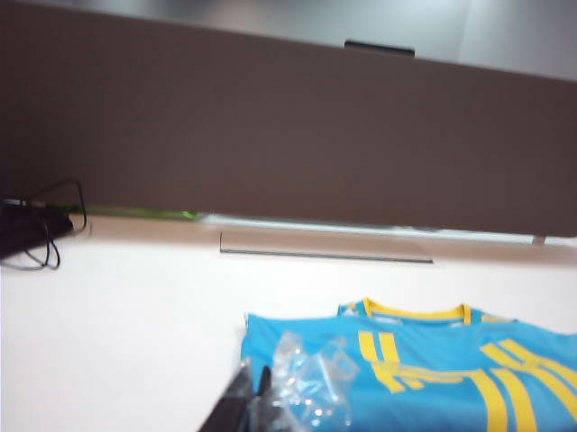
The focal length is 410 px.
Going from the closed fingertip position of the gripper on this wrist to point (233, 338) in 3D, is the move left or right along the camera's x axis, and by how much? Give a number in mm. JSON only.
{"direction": "left", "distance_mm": 60}

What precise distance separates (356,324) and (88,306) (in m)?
0.32

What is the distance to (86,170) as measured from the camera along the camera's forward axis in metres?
0.72

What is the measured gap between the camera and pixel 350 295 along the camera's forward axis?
0.57 metres

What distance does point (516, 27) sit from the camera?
242.7 cm

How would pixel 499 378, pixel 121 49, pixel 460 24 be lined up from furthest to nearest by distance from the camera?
pixel 460 24 → pixel 121 49 → pixel 499 378

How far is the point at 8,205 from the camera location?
27.37 inches

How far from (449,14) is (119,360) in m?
2.71

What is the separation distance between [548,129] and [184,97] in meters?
0.67

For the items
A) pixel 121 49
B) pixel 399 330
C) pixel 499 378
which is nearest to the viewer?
pixel 499 378

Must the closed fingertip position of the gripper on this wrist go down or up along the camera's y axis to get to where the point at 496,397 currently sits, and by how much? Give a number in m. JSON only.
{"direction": "down", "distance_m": 0.110}

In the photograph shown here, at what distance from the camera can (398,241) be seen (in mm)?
795

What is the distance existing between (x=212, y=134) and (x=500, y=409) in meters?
0.58

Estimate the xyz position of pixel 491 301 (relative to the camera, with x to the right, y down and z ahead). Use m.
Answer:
(0.280, 0.122, 0.589)

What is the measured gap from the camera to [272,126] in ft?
2.35

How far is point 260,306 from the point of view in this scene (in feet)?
1.71

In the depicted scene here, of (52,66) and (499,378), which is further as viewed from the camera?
(52,66)

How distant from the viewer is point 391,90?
0.71m

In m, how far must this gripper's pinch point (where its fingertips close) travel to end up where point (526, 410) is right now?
0.32

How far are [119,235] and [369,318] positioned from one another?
0.46 metres

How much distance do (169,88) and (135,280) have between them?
1.042 feet

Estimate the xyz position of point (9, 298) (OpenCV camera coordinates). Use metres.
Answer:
(-0.345, 0.098, 0.493)

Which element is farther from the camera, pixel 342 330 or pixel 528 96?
pixel 528 96

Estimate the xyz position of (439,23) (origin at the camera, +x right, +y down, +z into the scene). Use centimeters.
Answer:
(86.7, -117.1, 248.9)

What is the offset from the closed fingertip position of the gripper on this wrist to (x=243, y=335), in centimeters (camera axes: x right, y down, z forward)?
(-5.0, 9.5, 36.6)

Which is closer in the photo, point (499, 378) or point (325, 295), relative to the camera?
point (499, 378)

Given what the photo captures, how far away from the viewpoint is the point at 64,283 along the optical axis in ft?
1.76
